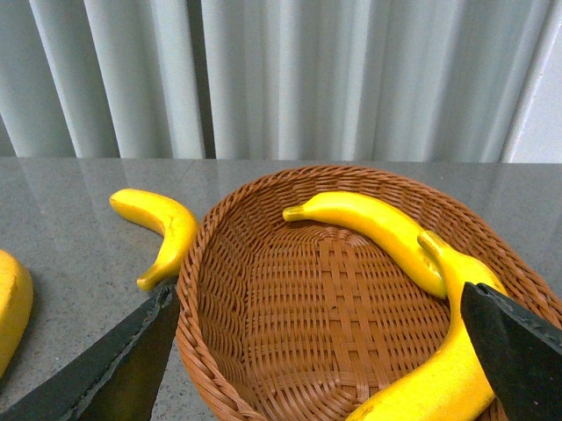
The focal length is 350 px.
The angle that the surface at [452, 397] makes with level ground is 15°.
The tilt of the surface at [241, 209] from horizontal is 75°.
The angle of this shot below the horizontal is 29°.
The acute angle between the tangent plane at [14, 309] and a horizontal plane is 82°.
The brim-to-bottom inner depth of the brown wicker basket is 5.7 centimeters.
